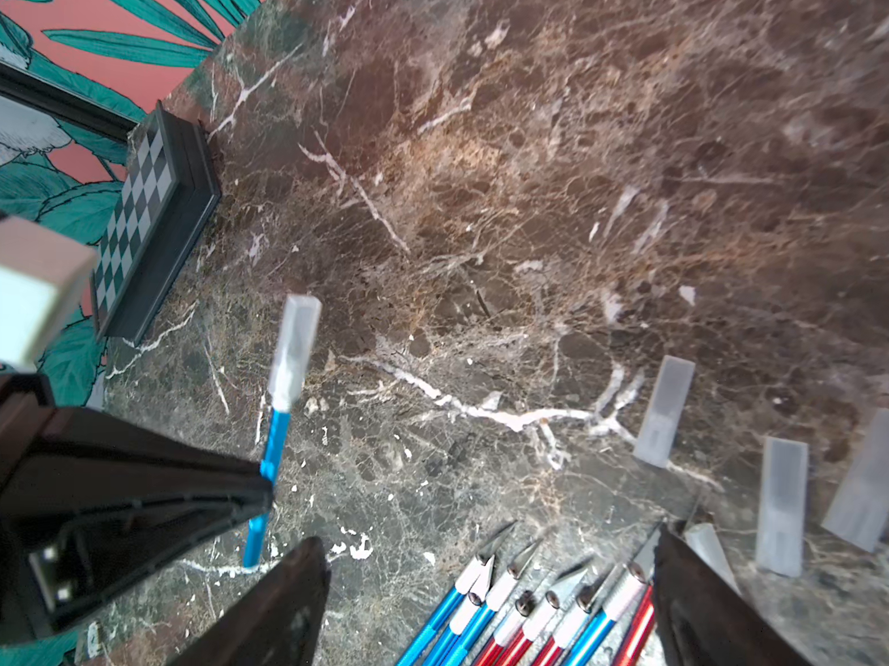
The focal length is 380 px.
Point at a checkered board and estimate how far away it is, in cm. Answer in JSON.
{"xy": [145, 193], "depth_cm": 40.7}
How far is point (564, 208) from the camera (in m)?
0.189
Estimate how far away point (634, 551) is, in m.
0.158
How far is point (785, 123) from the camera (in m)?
0.144
